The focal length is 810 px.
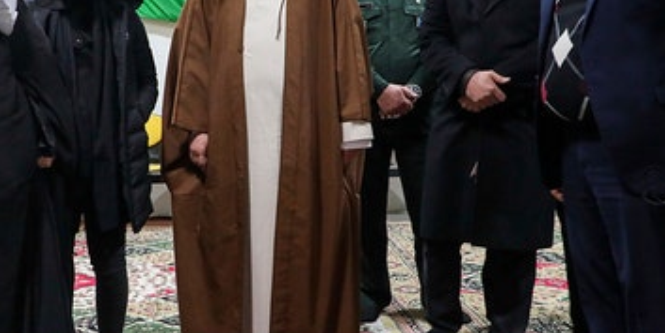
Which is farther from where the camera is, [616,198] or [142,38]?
[142,38]

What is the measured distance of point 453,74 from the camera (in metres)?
2.48

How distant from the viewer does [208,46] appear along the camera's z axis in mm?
2245

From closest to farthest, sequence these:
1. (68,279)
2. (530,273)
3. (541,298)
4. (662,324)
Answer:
(662,324)
(68,279)
(530,273)
(541,298)

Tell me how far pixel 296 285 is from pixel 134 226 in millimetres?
471

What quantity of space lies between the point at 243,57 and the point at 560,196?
89 cm

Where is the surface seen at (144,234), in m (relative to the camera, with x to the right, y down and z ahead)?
(-1.13, 0.41, 4.79)

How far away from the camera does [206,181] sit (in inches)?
88.1

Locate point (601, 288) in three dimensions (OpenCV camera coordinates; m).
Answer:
(0.58, 0.27, 1.88)

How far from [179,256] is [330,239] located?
1.38 feet

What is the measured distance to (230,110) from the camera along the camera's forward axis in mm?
2202

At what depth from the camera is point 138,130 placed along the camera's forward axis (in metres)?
2.17

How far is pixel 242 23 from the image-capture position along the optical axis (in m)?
2.21

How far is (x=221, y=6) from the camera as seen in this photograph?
2.23 meters

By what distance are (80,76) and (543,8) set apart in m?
1.18

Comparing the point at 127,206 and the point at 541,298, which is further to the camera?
the point at 541,298

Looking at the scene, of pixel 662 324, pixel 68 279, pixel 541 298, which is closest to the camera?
pixel 662 324

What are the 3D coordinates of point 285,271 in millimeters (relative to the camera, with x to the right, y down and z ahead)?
(-131, 288, 2243)

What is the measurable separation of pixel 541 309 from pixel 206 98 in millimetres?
1762

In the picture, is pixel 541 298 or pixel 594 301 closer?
pixel 594 301

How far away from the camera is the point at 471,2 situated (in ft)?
8.27

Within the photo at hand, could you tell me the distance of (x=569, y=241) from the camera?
2.02 m

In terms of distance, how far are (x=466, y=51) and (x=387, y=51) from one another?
0.54m
